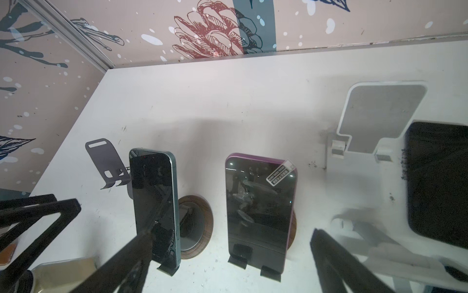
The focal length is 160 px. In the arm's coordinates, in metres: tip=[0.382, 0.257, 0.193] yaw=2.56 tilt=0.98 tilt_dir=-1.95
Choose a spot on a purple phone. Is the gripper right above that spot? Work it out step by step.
Purple phone: pixel (259, 197)
Going straight down, the gripper lands at: (258, 236)
Offset right in the image ≈ 0.009 m
Offset up in the image ≈ 0.034 m
Image right, in the arm's axes = (cos(yaw), sin(yaw)) = (cos(2.56), sin(2.56)) = (-0.836, 0.549)
Image up, in the arm's axes = (-sin(yaw), cos(yaw)) = (-0.549, -0.836)
Move = offset right × image right + offset up × image up = 0.009 × (-0.836, 0.549) + 0.034 × (-0.549, -0.836) = (-0.026, -0.023) m
Target = tip + move = (0.382, 0.257) + (-0.026, -0.023) = (0.356, 0.234) m
Distance to move = √((-0.026)² + (-0.023)²) = 0.035 m
Lined up (within 0.02 m)? 0.035 ≥ 0.02, so no
